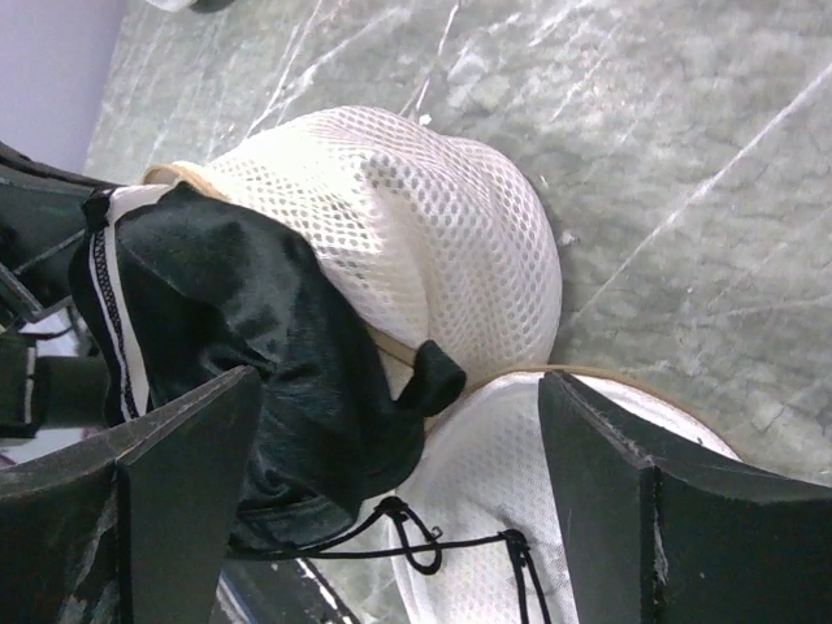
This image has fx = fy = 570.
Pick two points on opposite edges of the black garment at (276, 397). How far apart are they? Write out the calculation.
Actual span ≈ 13.1 cm
Endpoints: (83, 241), (389, 488)
Span in the image = √((389 - 83)² + (488 - 241)²) = 393 px
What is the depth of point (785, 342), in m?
0.185
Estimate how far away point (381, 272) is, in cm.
17.9
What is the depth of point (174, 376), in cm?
18.5
